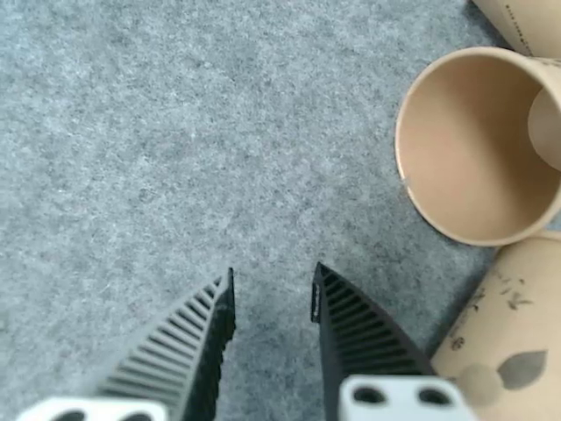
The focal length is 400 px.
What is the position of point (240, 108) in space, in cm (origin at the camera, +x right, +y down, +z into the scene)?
(-1.5, -4.8, 19.9)

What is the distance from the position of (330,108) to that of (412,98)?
0.125 ft

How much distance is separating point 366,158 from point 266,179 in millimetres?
49

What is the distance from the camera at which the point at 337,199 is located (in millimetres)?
189

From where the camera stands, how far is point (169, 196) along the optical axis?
18.8 cm

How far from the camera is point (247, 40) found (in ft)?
0.682

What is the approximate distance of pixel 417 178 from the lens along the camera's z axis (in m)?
0.190

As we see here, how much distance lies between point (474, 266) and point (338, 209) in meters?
0.066

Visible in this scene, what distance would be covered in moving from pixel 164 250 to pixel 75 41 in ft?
0.406

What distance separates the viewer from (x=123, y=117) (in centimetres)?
19.9

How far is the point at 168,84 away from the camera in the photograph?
202 millimetres

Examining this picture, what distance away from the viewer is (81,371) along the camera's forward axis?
0.172 metres

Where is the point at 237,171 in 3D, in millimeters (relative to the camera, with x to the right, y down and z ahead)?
(-16, -16, 191)

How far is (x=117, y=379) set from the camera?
0.276ft

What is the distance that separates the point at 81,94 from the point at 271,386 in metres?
0.168

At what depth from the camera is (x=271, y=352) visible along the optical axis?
17.5 cm

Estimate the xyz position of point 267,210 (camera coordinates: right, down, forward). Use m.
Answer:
(-0.002, 0.003, 0.187)

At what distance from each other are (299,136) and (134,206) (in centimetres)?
8.5
